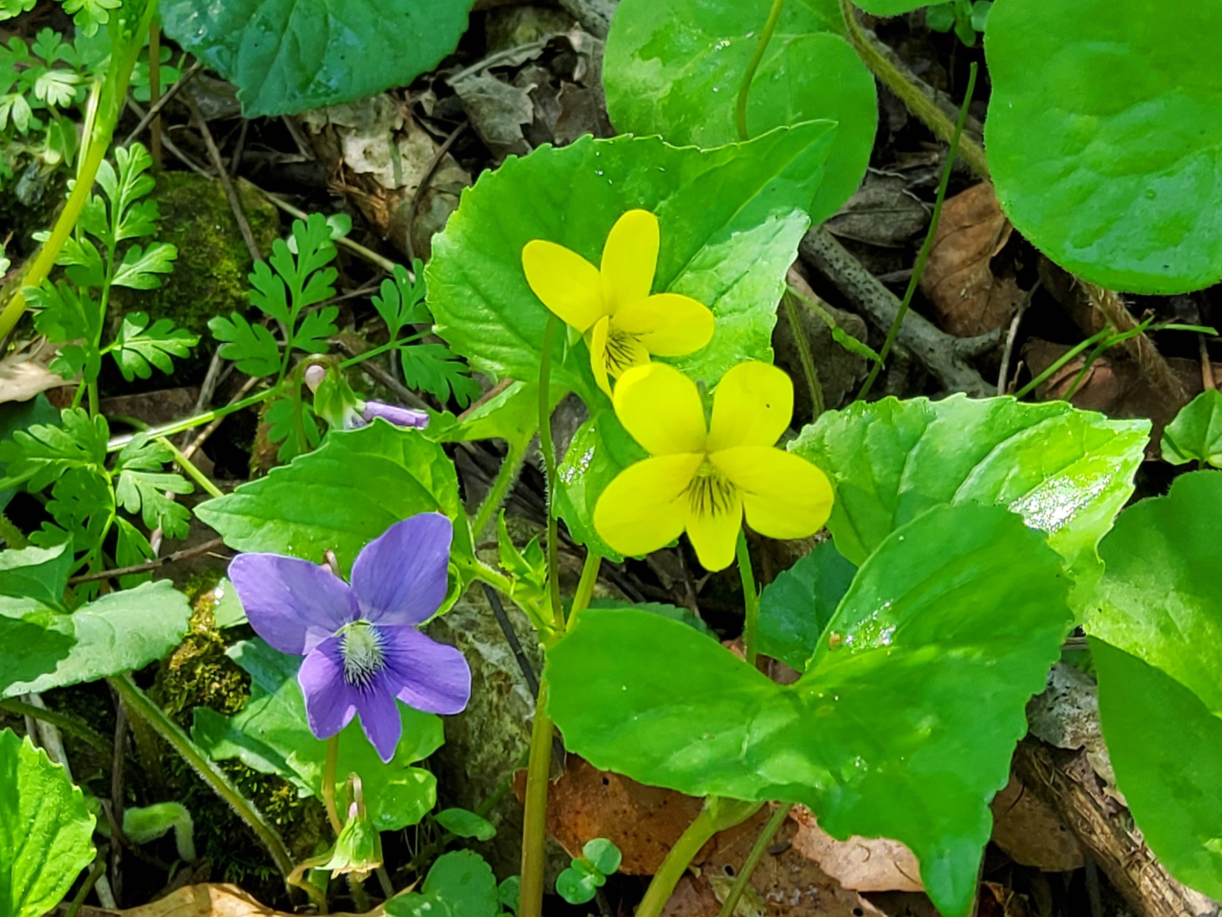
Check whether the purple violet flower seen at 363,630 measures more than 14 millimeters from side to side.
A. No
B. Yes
B.

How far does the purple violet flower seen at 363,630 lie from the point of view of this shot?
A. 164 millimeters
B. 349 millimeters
A.

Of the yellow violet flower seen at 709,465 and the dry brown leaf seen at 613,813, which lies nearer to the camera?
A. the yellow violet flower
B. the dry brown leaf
A.

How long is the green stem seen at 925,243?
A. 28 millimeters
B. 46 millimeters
B.

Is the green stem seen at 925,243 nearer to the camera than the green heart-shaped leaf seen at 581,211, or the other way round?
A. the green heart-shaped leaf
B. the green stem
A.

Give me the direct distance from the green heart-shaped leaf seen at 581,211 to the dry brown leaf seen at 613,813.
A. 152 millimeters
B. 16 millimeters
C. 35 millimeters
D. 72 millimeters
D.

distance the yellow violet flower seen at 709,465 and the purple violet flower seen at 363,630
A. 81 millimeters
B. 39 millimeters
B.

